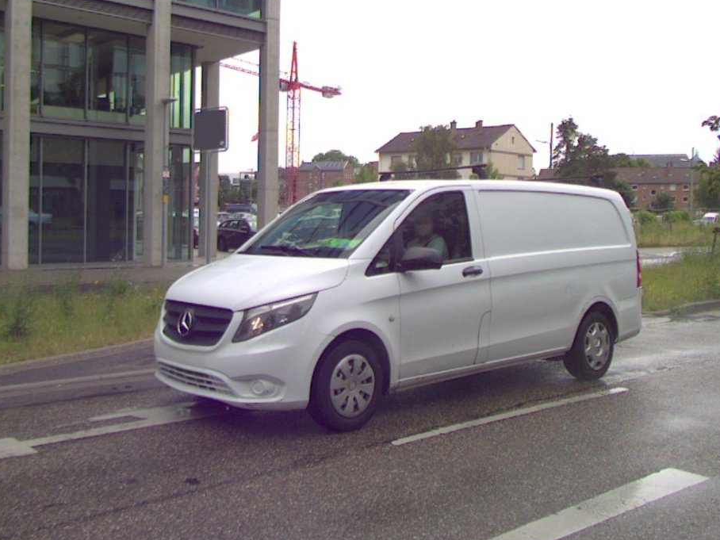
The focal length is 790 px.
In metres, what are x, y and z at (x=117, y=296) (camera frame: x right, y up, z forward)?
(-3.44, -0.37, 10.93)

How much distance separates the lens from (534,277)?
7153 mm

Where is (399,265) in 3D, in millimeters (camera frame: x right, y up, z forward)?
(288, 37, 6103)

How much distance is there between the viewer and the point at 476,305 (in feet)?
21.7

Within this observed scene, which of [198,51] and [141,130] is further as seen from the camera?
[198,51]

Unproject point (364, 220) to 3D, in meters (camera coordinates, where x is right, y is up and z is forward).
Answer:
(0.03, 0.49, 7.99)

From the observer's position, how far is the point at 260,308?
568cm

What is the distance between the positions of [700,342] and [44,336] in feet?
25.1

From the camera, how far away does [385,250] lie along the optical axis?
241 inches

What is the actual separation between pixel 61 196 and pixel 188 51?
22.8 ft

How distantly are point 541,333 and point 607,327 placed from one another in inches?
43.9

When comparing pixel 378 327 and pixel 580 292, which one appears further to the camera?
pixel 580 292

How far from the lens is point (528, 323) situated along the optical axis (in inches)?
281

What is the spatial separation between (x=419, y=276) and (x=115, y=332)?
4566 mm

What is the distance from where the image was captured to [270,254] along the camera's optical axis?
6559mm

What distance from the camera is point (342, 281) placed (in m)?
5.83

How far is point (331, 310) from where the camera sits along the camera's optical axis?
5706 mm

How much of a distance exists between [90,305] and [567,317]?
6984mm

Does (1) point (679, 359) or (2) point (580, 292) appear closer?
(2) point (580, 292)

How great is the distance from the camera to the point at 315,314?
5.63 m

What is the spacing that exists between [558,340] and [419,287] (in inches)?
75.6

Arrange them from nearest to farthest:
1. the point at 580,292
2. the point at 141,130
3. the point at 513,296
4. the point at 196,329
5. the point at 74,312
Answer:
1. the point at 196,329
2. the point at 513,296
3. the point at 580,292
4. the point at 74,312
5. the point at 141,130

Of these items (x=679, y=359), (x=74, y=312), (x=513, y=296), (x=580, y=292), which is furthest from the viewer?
(x=74, y=312)
